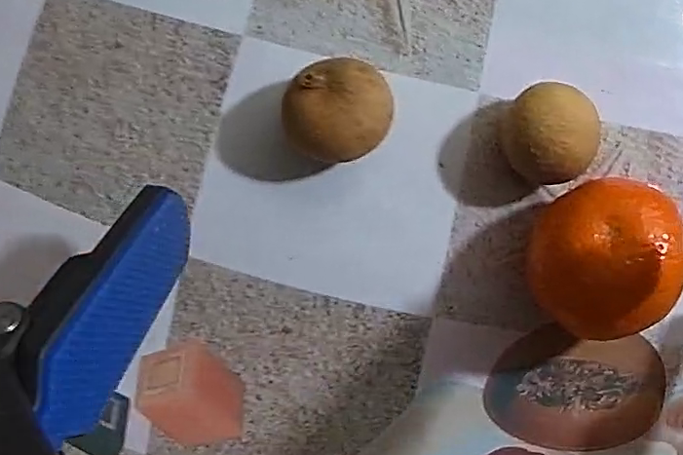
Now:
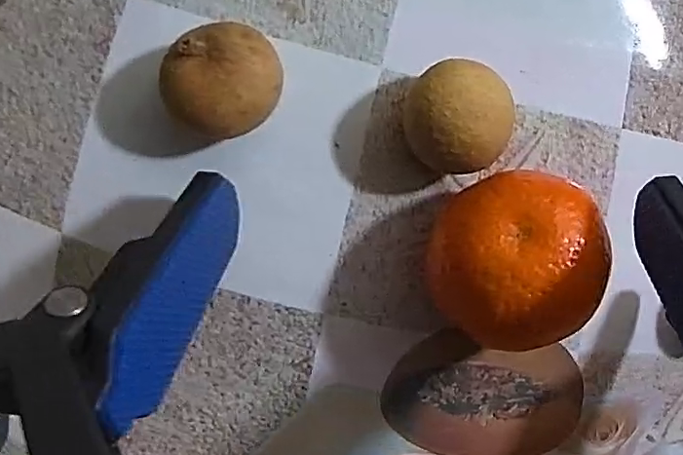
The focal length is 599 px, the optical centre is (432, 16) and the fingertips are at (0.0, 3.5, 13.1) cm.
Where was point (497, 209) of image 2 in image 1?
[590, 211]
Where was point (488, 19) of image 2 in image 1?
[571, 45]
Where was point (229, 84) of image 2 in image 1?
[350, 112]
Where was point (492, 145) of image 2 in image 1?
[583, 156]
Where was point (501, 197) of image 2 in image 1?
[593, 200]
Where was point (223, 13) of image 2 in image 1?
[332, 49]
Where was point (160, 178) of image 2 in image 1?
[280, 201]
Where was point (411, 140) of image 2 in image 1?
[510, 156]
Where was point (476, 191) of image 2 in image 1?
[569, 198]
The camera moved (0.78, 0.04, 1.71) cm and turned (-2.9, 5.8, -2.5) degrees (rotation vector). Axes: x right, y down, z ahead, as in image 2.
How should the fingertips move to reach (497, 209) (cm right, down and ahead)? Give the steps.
In image 1: (590, 211)
Lens distortion: too large to triangulate
Depth by eye ≈ 11.4 cm
Right of the camera = (x - centre x) × depth / focal length = (497 - 432) × 11.4 / 599 = 1.2 cm
Down from the camera = (y - centre y) × depth / focal length = (209 - 16) × 11.4 / 599 = 3.7 cm
Offset = (right, down, depth) - fingertips = (1.2, 3.7, 11.4) - (0.0, 3.5, 13.1) = (1.2, 0.2, -1.7) cm
Would the fingertips close on that exact spot? yes
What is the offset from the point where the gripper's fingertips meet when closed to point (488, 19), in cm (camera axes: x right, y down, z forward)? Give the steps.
In image 1: (571, 45)
Lens distortion: too large to triangulate
Depth by eye ≈ 15.4 cm
Right of the camera = (x - centre x) × depth / focal length = (488 - 432) × 15.4 / 599 = 1.4 cm
Down from the camera = (y - centre y) × depth / focal length = (19 - 16) × 15.4 / 599 = 0.1 cm
Offset = (right, down, depth) - fingertips = (1.4, 0.1, 15.4) - (0.0, 3.5, 13.1) = (1.4, -3.4, 2.3) cm
Would the fingertips close on that exact spot? no
